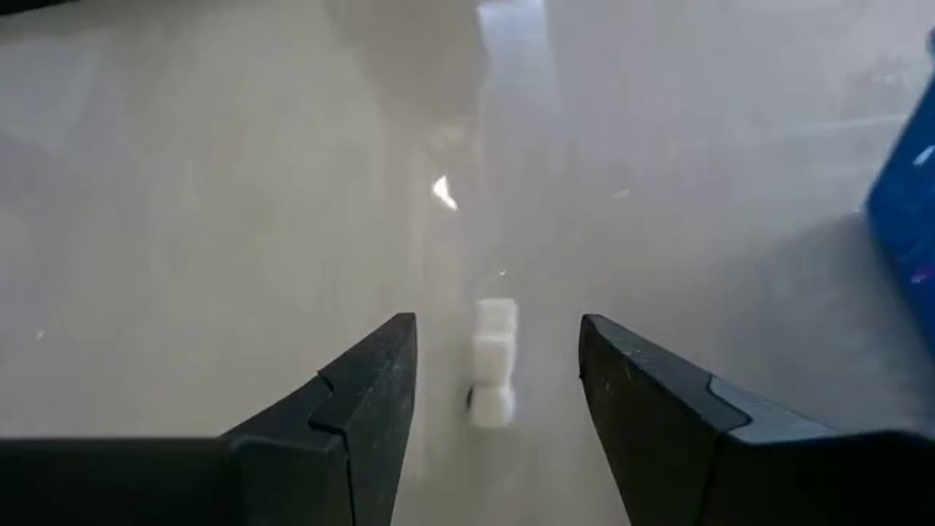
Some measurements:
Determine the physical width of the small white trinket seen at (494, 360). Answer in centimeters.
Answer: 1.3 cm
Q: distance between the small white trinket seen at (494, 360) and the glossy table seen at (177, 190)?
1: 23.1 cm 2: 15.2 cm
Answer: 2: 15.2 cm
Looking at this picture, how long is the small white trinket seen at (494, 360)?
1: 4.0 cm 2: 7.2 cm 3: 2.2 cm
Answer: 1: 4.0 cm
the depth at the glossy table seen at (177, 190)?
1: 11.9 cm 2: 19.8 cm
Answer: 2: 19.8 cm
